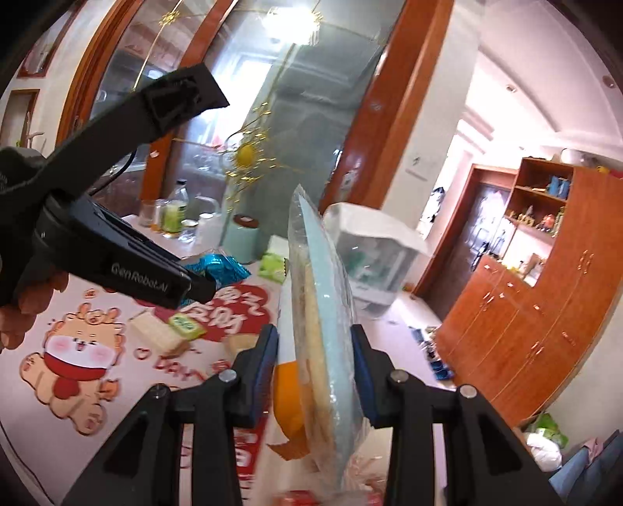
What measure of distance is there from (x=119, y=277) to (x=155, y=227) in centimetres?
79.4

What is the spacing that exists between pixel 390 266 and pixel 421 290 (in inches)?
115.91

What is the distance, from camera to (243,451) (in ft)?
0.82

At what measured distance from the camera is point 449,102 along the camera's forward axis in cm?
58.5

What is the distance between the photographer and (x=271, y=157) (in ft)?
2.34

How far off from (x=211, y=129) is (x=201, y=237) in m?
0.38

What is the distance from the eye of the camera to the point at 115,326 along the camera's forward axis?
326 millimetres

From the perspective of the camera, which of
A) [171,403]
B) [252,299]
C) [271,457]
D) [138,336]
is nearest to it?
[171,403]

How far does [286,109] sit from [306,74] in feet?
0.66

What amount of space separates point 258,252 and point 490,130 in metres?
2.97

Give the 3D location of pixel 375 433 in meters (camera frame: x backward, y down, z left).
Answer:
(-0.342, 0.298, -0.113)

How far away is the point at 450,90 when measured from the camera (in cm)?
56.5

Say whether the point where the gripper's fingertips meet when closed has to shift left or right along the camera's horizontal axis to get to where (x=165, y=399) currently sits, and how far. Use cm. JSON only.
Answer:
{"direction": "left", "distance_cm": 4.8}

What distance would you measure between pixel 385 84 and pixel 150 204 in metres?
0.90

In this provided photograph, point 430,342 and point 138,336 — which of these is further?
point 430,342

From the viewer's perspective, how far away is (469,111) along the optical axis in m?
1.78

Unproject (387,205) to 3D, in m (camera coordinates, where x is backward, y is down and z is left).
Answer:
(-0.747, -0.208, -0.250)

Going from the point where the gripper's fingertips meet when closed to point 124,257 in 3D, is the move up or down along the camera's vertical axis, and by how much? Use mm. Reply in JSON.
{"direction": "up", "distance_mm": 40}

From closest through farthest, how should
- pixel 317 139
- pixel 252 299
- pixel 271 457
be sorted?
1. pixel 271 457
2. pixel 252 299
3. pixel 317 139

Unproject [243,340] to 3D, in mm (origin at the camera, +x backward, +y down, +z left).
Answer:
(-413, 135, 126)

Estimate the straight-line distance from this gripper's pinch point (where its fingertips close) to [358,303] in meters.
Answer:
0.59

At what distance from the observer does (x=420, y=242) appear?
0.64 meters

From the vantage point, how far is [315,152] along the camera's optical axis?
2.333 ft

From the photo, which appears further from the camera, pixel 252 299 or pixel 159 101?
pixel 252 299

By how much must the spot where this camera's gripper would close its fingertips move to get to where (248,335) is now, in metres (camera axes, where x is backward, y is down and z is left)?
(-0.303, 0.093, 0.123)

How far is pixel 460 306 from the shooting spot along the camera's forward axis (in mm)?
1917

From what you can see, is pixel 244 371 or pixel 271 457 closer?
pixel 244 371
